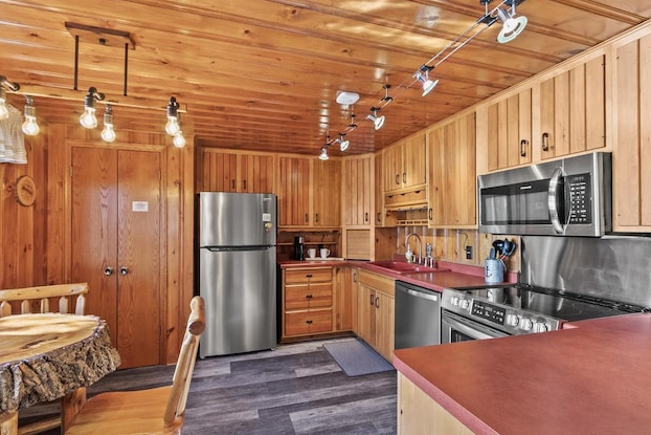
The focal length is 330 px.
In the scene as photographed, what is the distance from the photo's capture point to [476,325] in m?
2.02

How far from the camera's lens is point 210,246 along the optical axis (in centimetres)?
347

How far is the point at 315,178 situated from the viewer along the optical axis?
4.41 meters

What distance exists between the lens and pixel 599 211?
65.7 inches

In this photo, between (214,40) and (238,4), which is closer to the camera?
(238,4)

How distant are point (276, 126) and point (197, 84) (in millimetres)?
1005

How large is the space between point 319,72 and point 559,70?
144 cm

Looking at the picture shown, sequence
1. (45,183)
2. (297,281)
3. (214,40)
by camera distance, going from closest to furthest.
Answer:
1. (214,40)
2. (45,183)
3. (297,281)

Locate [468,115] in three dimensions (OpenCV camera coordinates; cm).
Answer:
(117, -83, 265)

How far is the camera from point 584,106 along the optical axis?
5.93ft

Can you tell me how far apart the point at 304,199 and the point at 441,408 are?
11.7 feet

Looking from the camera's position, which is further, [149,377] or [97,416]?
[149,377]

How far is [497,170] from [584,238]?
692 millimetres

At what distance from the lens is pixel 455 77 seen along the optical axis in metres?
2.11

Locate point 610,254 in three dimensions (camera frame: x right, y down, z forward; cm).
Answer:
(166, 21, 188)

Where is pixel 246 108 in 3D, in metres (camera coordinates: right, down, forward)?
(-0.65, -0.89, 2.68)

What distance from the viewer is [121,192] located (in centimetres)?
325

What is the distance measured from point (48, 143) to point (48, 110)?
0.47 metres

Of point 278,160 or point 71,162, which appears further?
point 278,160

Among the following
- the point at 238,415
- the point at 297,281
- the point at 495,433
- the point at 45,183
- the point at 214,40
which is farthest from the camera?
the point at 297,281

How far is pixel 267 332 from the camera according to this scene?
364 centimetres

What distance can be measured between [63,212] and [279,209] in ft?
7.20

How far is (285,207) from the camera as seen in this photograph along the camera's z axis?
4264 millimetres
